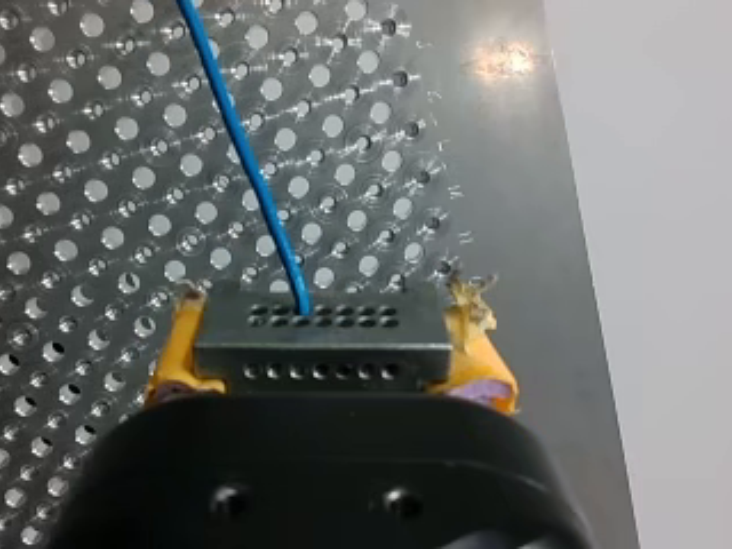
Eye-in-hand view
### Find the distance between the spot at pixel (x=78, y=124) and the camera. Report lengths in inches. Leave out the unit.
10.6

### What is the direct line distance between the spot at pixel (x=595, y=213) and the spot at pixel (x=106, y=268)? Report lengths in inches. Leave out the unit.
8.4

### The spot at pixel (x=106, y=268) — depth? Report lengths in inches. Leave out the unit.
11.1

